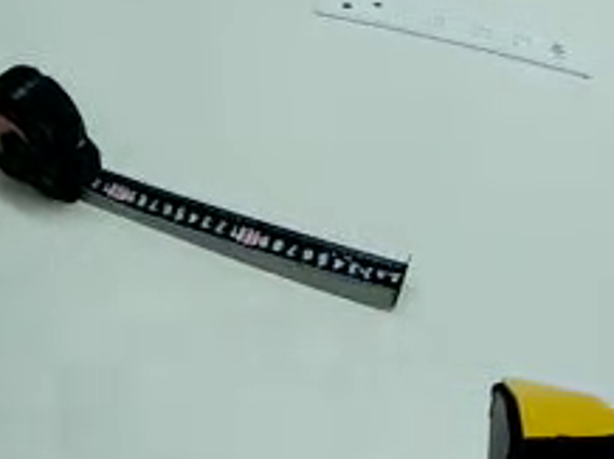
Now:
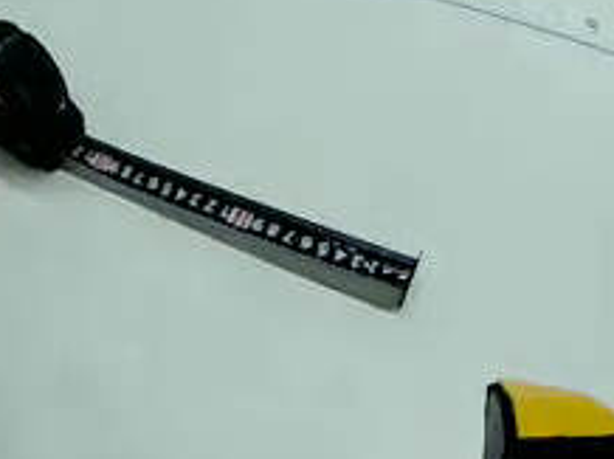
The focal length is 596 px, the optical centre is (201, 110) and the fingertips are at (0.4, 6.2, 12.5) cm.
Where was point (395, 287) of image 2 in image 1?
[388, 290]
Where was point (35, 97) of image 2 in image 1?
[57, 135]
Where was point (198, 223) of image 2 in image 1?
[210, 243]
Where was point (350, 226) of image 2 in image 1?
[346, 238]
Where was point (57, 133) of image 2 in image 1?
[77, 167]
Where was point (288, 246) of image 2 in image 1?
[292, 259]
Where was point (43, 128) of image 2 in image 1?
[64, 163]
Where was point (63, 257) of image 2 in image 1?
[79, 278]
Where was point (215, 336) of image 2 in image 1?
[230, 341]
